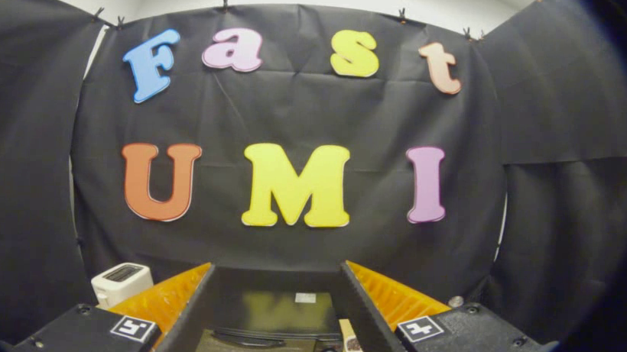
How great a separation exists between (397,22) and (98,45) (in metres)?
1.48

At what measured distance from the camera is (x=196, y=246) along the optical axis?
741mm

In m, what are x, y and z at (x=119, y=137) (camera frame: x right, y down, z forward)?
(-0.741, -0.173, 0.722)

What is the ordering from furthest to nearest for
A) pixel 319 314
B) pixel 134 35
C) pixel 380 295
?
pixel 134 35 > pixel 319 314 > pixel 380 295

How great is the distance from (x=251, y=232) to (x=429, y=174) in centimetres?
67.0

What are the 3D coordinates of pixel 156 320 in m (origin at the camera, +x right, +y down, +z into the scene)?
(-0.061, 0.070, 0.068)

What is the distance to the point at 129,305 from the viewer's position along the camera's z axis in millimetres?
70

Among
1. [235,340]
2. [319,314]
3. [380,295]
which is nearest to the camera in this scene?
[380,295]

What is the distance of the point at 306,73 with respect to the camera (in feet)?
2.69

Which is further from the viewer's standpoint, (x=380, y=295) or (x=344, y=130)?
(x=344, y=130)

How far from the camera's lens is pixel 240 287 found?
0.75 m

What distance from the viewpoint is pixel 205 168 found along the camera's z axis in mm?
769

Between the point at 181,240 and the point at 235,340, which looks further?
the point at 181,240

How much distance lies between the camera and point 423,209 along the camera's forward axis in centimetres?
82.3

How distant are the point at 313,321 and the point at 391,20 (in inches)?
50.61

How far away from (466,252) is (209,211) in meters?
1.01

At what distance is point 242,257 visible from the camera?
0.76 metres

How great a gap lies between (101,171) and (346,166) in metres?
0.94

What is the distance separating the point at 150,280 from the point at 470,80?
1.54m

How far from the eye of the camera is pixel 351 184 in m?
0.83

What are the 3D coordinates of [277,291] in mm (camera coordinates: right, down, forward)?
(-113, 459, 757)

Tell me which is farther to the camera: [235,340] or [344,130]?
[344,130]

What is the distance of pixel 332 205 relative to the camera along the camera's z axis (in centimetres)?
81.8
